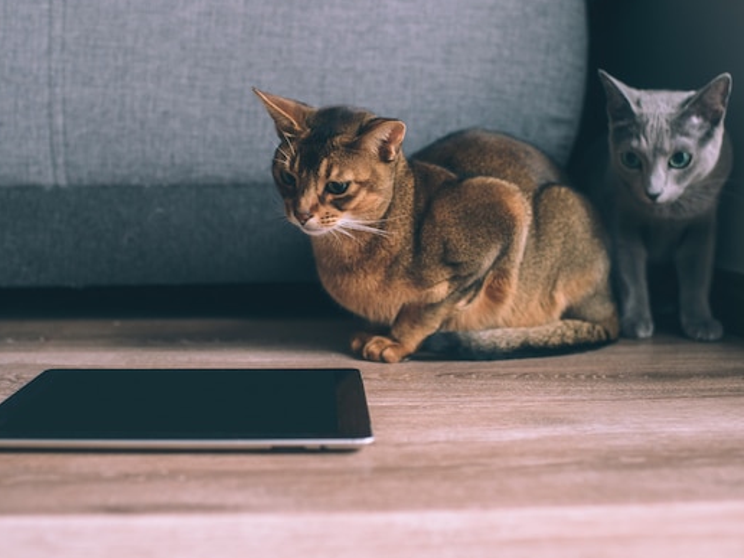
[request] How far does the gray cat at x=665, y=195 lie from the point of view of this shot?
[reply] 924 mm
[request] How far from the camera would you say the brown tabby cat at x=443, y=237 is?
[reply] 873 mm
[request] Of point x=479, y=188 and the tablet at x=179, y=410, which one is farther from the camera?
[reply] Point x=479, y=188
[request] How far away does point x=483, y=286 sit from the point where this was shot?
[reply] 900 mm
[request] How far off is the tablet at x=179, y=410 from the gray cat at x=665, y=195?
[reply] 418 mm
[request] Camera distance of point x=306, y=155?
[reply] 851 mm
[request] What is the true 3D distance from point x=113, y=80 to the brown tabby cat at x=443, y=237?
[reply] 303 mm
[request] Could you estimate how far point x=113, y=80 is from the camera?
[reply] 970 mm
